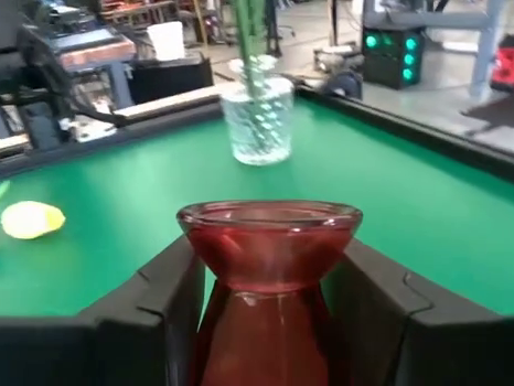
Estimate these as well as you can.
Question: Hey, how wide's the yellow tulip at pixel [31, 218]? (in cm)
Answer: 3.2 cm

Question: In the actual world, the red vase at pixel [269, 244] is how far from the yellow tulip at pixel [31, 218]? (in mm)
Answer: 295 mm

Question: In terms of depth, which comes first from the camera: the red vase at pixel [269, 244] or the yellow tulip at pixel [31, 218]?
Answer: The red vase

